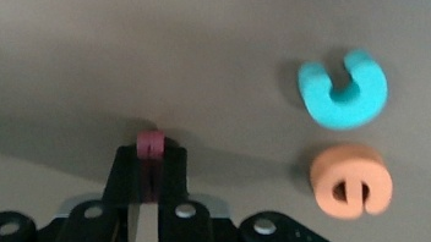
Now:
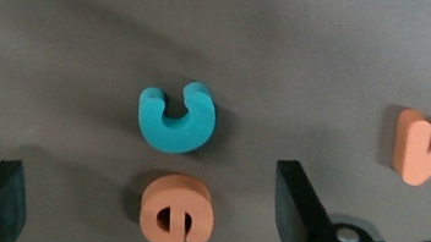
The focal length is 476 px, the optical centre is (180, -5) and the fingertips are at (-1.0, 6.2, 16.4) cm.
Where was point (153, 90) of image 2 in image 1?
[312, 65]
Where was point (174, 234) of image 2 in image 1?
[352, 204]
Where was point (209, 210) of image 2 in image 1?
[387, 177]
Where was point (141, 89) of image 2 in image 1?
[297, 64]
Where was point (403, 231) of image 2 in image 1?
out of view
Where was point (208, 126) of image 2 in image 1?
[381, 98]
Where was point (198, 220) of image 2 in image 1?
[376, 188]
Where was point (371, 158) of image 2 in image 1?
out of view
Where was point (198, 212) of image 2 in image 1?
[376, 180]
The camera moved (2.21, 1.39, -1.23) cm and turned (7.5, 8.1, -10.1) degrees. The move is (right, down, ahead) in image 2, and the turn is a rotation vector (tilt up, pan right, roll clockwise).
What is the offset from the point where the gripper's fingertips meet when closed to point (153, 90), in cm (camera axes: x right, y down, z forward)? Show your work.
Same point in image 1: (312, 65)
Lens distortion: small
Without the rotation = (312, 65) rotated by (-7.5, -8.1, 10.1) degrees = (225, 144)
Disparity in x = 225 − 153 = 72 px
Pixels from centre = 225 − 180 = 45 px
Depth = (focal length × move right − pixels from centre × move ahead) / disparity = (476 × 2.21 − 45 × (-1.23)) / 72 = (1051.96 − (-55.35)) / 72 = 1107.31 / 72 = 15.4 cm
Right of the camera = (x − centre x) × depth / focal length = (153 − 180) × 15.4 / 476 = -0.9 cm
Down from the camera = (y − centre y) × depth / focal length = (90 − (-5)) × 15.4 / 476 = 3.1 cm
Offset = (right, down, depth) − fingertips = (-0.9, 3.1, 15.4) − (-1.0, 6.2, 16.4) = (0.1, -3.1, -1.0) cm
Would the fingertips close on that exact spot? no
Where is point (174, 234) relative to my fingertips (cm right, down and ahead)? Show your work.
Same point in image 1: (352, 204)
Lens distortion: small
Without the rotation = (352, 204) rotated by (-7.5, -8.1, 10.1) degrees = (243, 297)
Disparity in x = 243 − 174 = 69 px
Pixels from centre = 243 − 180 = 63 px
Depth = (focal length × move right − pixels from centre × move ahead) / disparity = (476 × 2.21 − 63 × (-1.23)) / 69 = (1051.96 − (-77.49)) / 69 = 1129.45 / 69 = 16.4 cm
Right of the camera = (x − centre x) × depth / focal length = (174 − 180) × 16.4 / 476 = -0.2 cm
Down from the camera = (y − centre y) × depth / focal length = (234 − (-5)) × 16.4 / 476 = 8.2 cm
Offset = (right, down, depth) − fingertips = (-0.2, 8.2, 16.4) − (-1.0, 6.2, 16.4) = (0.8, 2.0, 0.0) cm
Would the fingertips close on that exact spot? no
